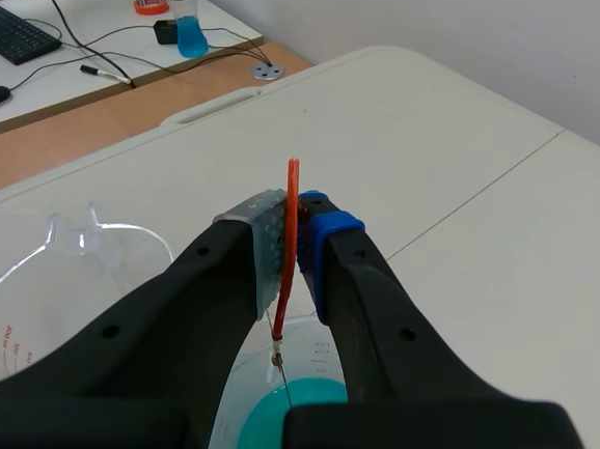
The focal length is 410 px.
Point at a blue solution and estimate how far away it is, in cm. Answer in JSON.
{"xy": [192, 44], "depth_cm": 94.2}
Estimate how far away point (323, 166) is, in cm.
39.8
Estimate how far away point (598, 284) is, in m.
0.31
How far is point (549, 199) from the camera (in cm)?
37.4
